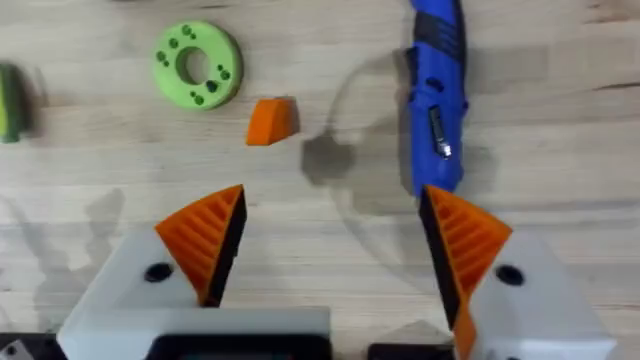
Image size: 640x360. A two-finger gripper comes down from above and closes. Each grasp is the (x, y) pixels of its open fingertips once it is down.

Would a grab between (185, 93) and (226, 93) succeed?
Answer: No

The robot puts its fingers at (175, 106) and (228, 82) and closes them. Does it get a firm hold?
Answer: No

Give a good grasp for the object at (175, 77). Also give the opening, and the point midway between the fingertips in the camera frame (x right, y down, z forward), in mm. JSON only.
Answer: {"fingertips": [[201, 65], [207, 13]], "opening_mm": 52, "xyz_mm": [-123, -138, 375]}

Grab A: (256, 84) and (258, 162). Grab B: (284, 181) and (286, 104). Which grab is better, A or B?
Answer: A

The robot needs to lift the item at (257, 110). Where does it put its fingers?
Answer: [[232, 122], [301, 124]]

